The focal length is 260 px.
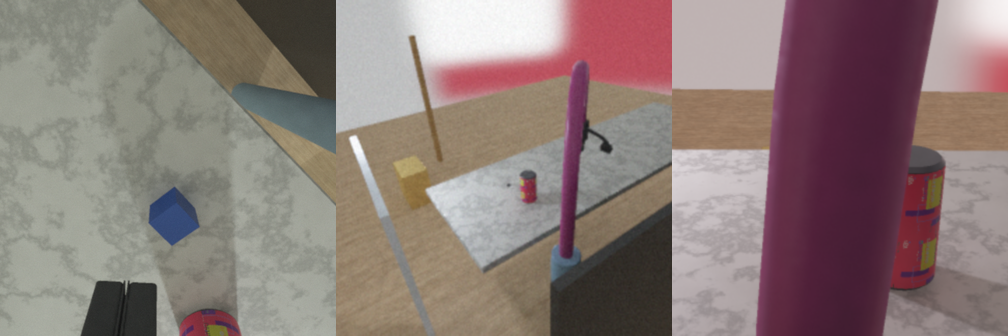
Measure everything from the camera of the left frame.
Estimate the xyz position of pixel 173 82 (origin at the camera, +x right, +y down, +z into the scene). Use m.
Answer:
(0.004, -0.065, 0.196)

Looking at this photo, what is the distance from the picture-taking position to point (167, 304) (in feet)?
0.915

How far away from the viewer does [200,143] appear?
8.43 inches

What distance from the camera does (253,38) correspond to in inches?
39.51

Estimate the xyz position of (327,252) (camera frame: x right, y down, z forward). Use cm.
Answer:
(15.2, 8.1, 25.7)

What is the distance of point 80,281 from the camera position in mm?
265

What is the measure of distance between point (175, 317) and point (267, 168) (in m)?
0.192

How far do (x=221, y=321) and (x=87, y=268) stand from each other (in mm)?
146

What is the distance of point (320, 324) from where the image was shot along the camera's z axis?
29.3cm

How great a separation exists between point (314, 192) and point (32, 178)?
0.810 feet

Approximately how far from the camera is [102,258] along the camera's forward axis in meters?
0.255

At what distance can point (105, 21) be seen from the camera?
0.589 ft

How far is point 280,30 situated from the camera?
2.884 feet

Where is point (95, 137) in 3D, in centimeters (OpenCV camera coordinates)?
(-5.9, -2.5, 21.0)

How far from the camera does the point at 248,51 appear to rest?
3.346ft

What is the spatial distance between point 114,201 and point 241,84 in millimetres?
929
